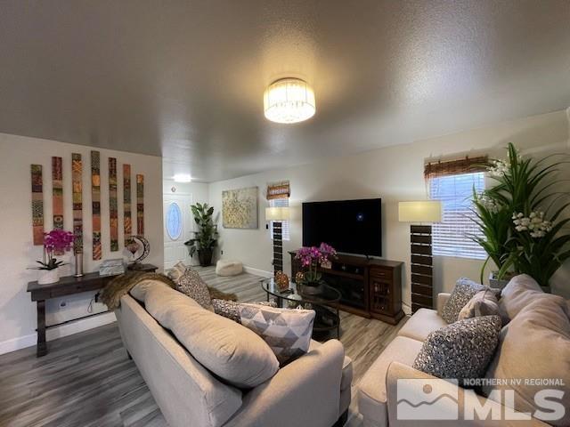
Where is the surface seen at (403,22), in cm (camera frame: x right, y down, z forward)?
(59, -95, 121)

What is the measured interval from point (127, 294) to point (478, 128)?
3.99 meters

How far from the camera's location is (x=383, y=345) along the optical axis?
2566mm

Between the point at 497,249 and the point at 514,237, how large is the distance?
17 centimetres

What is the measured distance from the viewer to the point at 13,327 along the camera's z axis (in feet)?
8.78

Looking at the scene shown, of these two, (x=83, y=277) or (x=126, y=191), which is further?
(x=126, y=191)

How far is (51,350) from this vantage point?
259 centimetres

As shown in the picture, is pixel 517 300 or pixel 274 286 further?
pixel 274 286

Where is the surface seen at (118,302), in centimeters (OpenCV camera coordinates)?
(-141, 76, 205)

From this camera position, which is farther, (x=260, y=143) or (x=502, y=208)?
(x=260, y=143)

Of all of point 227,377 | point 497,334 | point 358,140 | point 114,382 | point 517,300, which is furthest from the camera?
point 358,140

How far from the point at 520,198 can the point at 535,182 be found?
0.19 m

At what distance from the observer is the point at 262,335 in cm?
131

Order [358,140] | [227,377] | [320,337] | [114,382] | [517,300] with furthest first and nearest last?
[358,140]
[320,337]
[114,382]
[517,300]
[227,377]

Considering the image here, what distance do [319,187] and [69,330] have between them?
4.02 metres

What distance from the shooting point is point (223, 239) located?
6539 millimetres

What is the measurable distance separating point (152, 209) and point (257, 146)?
75.9 inches

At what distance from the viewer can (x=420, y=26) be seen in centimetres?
123

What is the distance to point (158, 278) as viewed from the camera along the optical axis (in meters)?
2.19

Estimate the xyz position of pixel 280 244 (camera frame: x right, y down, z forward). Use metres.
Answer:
(-0.08, 0.64, 5.02)

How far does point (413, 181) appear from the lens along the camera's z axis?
3.29 m

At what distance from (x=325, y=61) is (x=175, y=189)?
5799 millimetres

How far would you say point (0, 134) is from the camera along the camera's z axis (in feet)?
8.59
